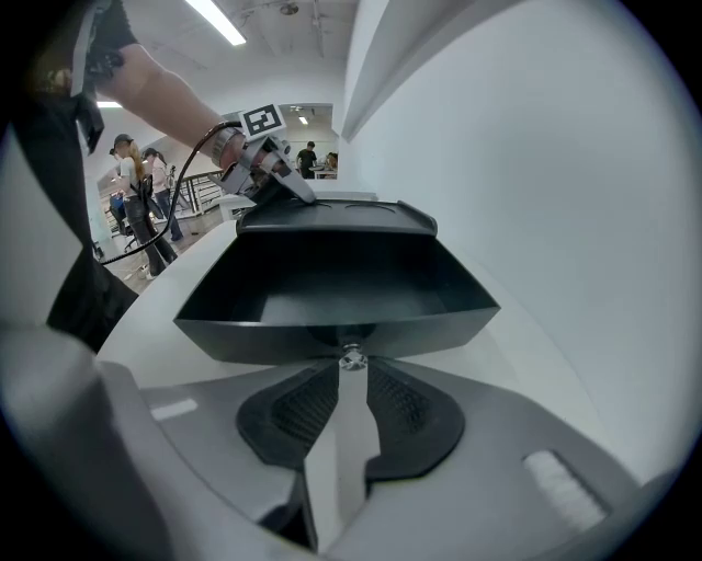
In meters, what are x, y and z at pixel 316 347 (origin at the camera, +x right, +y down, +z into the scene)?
(-0.027, 0.051, 0.112)

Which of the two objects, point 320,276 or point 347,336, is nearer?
point 347,336

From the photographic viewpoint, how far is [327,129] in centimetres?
366.1

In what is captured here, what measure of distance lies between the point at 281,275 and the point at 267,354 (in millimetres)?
100

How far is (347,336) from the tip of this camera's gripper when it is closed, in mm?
13

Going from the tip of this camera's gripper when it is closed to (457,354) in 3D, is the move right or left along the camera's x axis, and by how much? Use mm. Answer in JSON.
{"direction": "right", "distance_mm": 103}

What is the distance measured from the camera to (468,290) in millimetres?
147

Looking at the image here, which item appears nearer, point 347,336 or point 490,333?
point 347,336

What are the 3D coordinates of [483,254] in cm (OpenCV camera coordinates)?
(24.4, -4.3, 26.3)

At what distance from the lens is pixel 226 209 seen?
74.1 centimetres

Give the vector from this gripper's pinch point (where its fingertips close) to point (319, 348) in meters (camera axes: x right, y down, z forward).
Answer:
(-0.018, -0.001, 0.007)

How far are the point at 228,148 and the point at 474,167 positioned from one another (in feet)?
1.410

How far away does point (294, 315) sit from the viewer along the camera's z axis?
152mm

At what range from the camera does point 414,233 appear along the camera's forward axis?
0.179 metres

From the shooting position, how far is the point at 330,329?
10.2 centimetres

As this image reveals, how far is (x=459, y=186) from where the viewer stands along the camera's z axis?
305 millimetres

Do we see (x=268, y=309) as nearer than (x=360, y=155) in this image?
Yes

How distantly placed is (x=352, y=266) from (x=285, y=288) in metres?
0.087

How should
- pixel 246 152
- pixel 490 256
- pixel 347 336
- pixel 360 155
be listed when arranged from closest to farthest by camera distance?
pixel 347 336
pixel 246 152
pixel 490 256
pixel 360 155

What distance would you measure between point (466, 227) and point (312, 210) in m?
0.309

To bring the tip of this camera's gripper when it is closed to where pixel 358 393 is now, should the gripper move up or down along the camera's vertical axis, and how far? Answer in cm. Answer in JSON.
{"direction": "down", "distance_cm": 3.2}

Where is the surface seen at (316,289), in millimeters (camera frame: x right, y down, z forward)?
(-40, 14, 176)

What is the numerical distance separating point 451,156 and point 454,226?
0.569 ft

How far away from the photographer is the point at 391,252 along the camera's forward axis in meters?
0.203

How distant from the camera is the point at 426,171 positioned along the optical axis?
0.422 metres

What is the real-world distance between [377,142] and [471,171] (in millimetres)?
821

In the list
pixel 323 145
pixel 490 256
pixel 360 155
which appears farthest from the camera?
pixel 323 145
